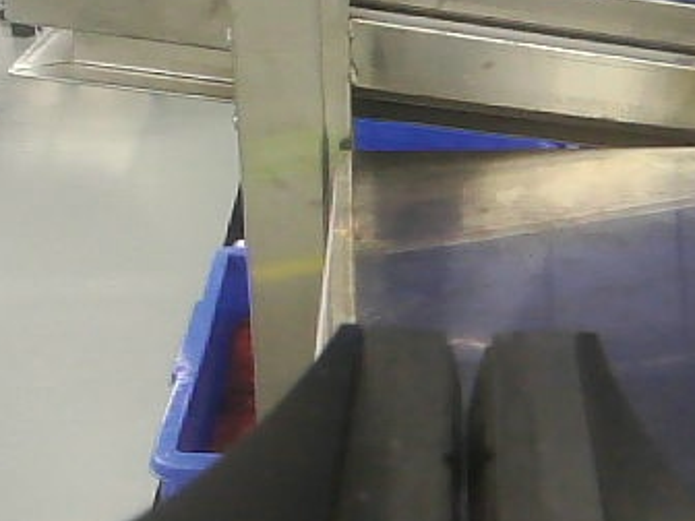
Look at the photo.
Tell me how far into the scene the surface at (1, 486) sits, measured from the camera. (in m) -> 1.499 m
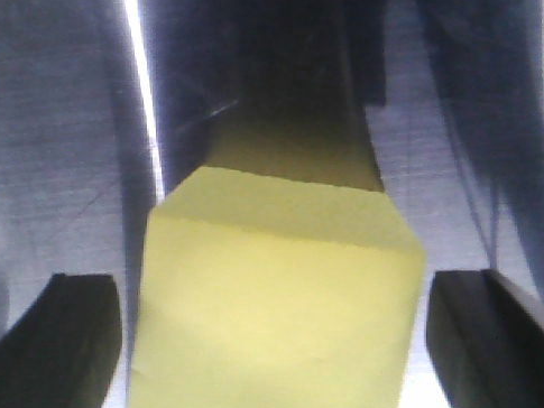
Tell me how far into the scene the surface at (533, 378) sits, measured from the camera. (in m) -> 0.085 m
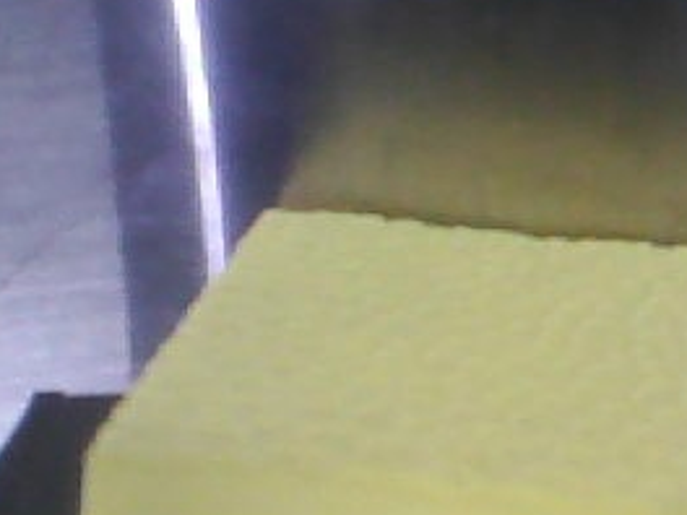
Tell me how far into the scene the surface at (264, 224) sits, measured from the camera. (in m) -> 0.126 m
